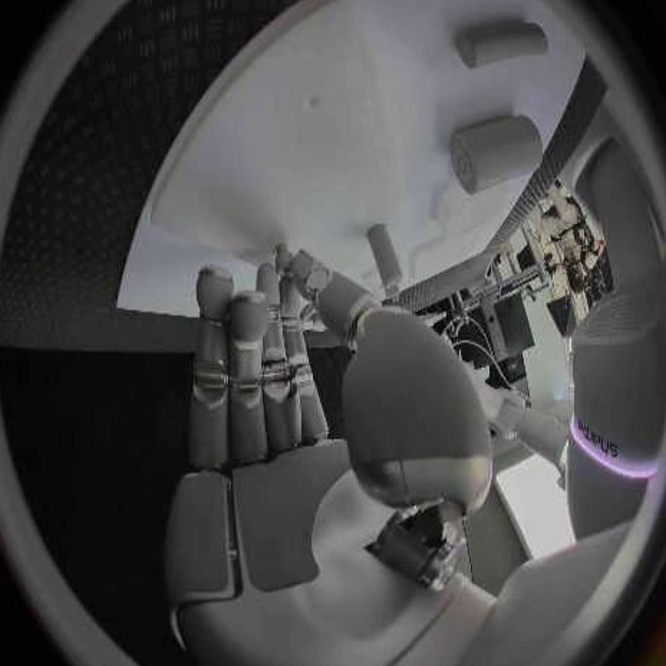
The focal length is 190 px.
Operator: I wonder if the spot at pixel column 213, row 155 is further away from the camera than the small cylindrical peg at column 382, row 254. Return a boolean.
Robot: False
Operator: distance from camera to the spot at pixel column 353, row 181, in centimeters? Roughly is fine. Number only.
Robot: 9
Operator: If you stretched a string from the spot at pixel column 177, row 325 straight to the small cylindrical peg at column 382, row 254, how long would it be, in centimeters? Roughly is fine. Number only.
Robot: 23
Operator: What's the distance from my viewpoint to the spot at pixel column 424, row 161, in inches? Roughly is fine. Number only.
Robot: 4
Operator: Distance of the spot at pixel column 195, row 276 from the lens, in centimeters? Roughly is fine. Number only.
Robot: 12
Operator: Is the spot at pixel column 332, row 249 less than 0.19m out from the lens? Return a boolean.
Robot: True
